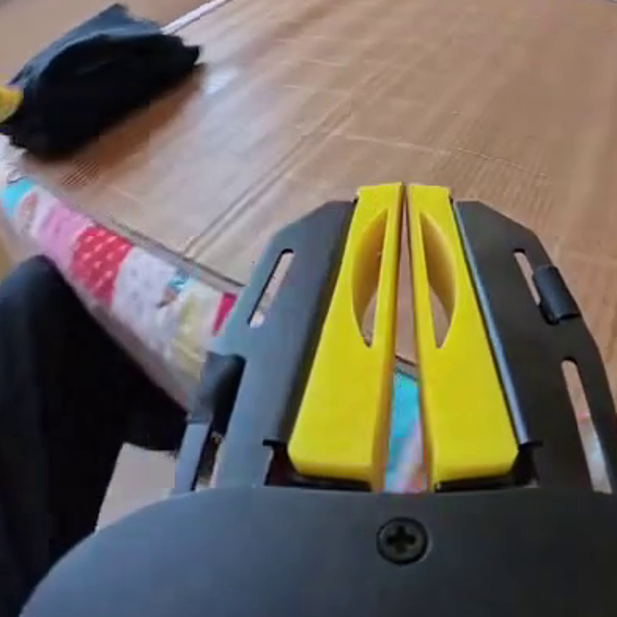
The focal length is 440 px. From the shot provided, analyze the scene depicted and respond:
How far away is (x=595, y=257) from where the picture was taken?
37.4 cm

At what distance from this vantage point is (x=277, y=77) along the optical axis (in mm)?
780

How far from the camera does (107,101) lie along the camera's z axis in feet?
2.673

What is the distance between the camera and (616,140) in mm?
449

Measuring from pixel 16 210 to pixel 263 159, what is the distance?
54.8 centimetres

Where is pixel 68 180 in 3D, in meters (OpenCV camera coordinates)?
(-0.448, -0.207, 0.738)

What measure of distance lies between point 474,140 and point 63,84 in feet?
2.587

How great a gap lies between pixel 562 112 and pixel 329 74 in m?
0.432

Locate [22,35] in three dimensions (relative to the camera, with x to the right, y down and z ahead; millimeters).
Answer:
(-1231, -991, 1394)

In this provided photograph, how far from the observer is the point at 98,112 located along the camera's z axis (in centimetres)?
81.4

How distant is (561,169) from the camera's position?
45.0cm

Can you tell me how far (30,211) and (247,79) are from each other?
49.4cm

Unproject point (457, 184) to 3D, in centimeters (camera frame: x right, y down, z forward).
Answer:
(17.3, -14.2, 48.1)

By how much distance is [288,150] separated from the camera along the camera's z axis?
2.013 feet

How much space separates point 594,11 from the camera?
0.668 metres

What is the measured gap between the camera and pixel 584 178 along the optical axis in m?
0.431

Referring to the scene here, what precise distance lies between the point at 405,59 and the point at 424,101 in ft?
0.571

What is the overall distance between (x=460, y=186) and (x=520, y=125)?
0.518ft
